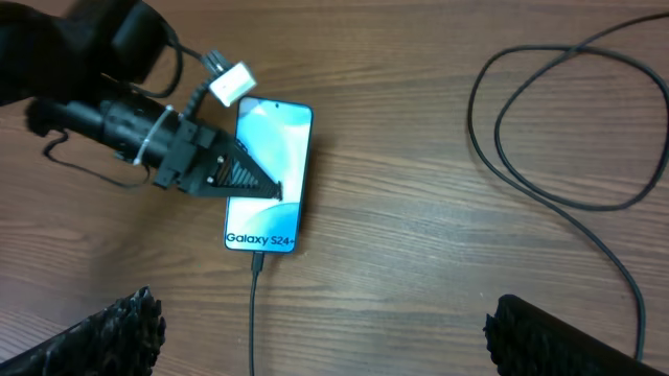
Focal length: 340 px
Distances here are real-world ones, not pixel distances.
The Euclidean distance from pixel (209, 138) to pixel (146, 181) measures 24 cm.
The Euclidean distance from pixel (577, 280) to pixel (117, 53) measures 48 cm.
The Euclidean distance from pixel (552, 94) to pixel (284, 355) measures 43 cm.
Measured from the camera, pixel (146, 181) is 48 cm away.
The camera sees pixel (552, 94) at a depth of 38 cm.
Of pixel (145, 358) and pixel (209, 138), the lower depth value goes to pixel (145, 358).
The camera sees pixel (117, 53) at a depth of 28 cm.
